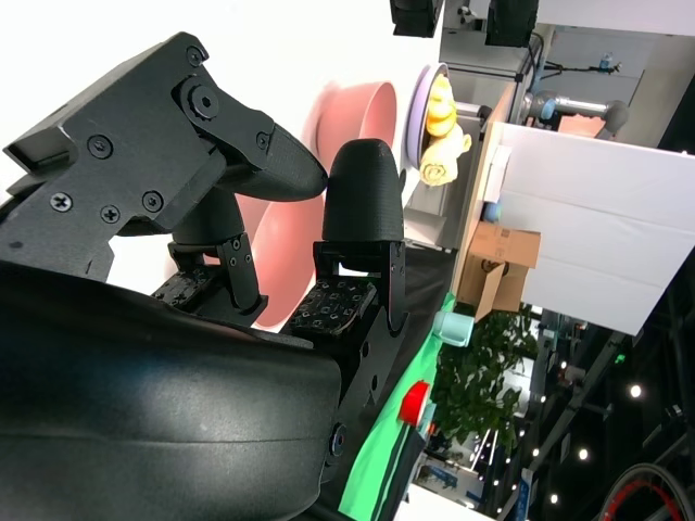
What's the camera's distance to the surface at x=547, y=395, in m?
Roughly 4.38 metres from the viewpoint.
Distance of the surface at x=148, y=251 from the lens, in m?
Roughly 0.27 metres.
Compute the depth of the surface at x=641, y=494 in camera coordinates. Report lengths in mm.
Estimated at 3456 millimetres.
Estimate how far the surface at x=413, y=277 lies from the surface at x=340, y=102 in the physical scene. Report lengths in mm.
Somewhere around 677 millimetres.
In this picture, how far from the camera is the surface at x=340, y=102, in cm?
Somewhere near 42 centimetres.
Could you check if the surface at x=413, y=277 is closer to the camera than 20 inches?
No.
